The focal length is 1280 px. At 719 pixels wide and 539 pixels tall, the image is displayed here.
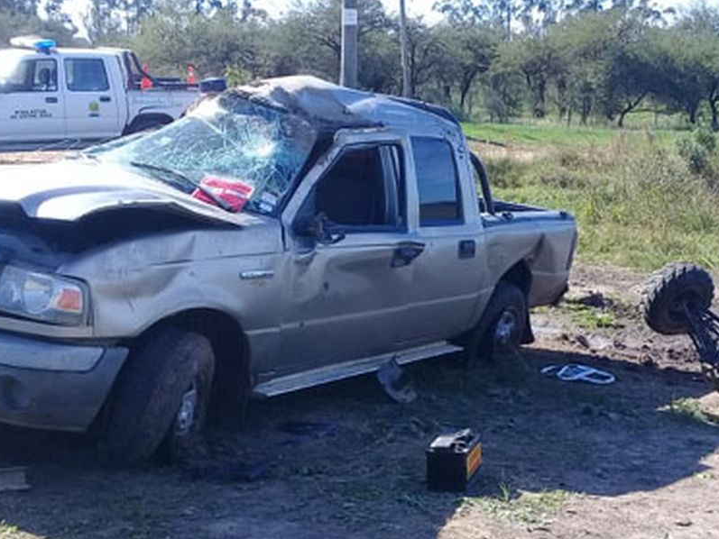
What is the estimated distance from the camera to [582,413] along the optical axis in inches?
313

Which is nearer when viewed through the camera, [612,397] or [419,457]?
[419,457]

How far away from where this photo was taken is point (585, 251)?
1551 cm

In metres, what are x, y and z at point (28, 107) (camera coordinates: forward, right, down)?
(20.69, -5.13, -2.51)

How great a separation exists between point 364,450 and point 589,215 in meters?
12.0

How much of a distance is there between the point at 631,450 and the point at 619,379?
1.98m

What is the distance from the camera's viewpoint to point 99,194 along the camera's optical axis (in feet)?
20.2

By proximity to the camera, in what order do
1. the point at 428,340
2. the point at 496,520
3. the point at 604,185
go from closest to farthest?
the point at 496,520, the point at 428,340, the point at 604,185

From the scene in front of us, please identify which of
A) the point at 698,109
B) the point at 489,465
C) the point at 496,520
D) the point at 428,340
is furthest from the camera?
the point at 698,109

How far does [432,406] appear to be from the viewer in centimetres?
784

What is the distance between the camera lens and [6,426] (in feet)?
21.5

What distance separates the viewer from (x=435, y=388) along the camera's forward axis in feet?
27.2

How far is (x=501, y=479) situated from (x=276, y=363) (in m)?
1.36

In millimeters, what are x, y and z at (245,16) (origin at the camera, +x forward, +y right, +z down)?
(55803, -4790, -10763)

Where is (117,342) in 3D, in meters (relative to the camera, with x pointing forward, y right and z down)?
(5.88, -1.08, 0.33)

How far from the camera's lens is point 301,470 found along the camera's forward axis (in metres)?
6.34

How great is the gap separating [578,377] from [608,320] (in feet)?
7.73

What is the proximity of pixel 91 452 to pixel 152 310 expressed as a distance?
2.82 feet

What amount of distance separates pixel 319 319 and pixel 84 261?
1.64 metres

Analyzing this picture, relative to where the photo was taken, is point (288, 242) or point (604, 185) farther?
point (604, 185)

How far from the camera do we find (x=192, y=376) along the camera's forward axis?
19.9ft

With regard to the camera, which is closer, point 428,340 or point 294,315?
point 294,315

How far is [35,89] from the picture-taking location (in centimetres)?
2076
